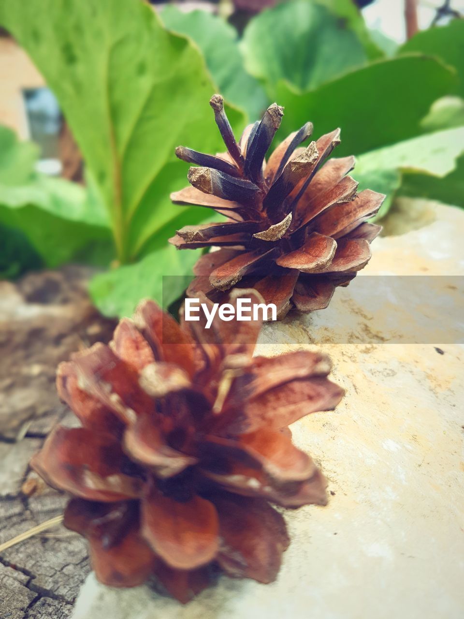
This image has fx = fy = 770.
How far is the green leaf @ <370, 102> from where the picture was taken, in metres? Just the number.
0.273
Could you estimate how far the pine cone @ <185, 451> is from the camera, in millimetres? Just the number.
147
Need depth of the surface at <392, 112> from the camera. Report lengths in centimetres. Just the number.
27.8
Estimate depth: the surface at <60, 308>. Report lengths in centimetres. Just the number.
30.7
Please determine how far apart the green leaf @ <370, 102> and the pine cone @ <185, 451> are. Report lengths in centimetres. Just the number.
17.2
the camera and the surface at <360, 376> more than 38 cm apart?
no
